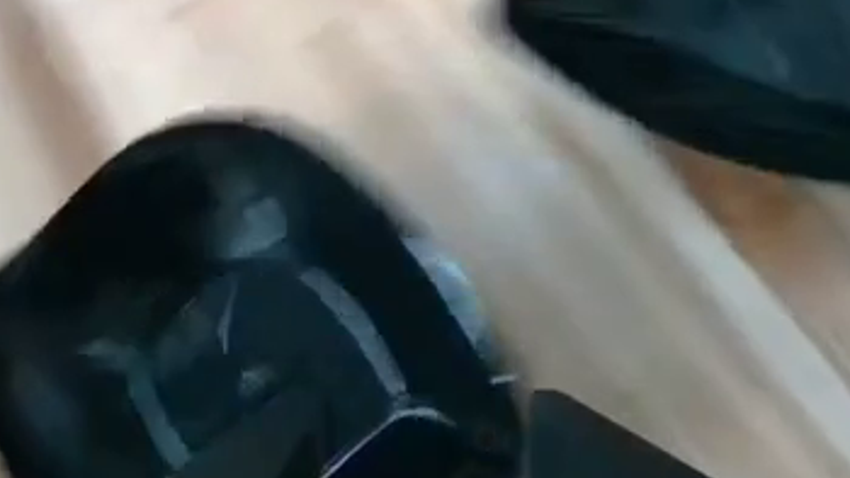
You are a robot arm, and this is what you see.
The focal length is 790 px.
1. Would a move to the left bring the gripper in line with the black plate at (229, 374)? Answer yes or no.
Yes.
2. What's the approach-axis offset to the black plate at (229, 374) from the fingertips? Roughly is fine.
1 inch.
